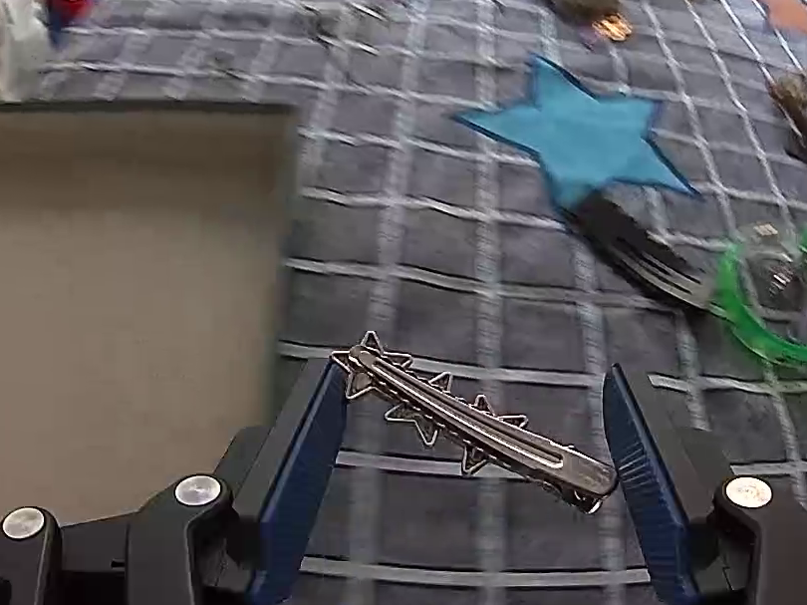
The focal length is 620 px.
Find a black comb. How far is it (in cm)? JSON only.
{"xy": [632, 247], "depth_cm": 27.5}
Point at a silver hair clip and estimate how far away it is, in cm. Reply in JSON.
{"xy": [472, 423], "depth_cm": 11.7}
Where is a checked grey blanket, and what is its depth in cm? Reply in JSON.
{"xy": [467, 590], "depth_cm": 17.2}
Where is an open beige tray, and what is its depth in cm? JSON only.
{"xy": [49, 290], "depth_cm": 20.6}
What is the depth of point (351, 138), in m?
0.296
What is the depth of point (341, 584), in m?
0.166
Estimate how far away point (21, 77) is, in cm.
104.0
